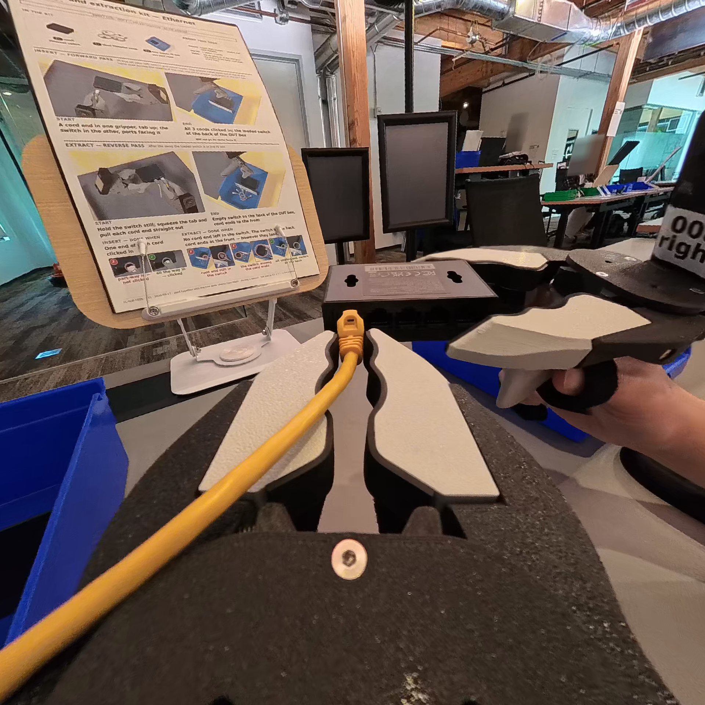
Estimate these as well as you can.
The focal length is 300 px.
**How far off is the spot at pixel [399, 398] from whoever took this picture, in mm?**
89 mm

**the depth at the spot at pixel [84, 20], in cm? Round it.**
38 cm

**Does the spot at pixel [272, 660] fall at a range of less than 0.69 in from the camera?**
nope

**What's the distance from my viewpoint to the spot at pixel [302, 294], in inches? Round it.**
136 in

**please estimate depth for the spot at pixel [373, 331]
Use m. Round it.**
0.12 m

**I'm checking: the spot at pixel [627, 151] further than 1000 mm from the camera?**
yep

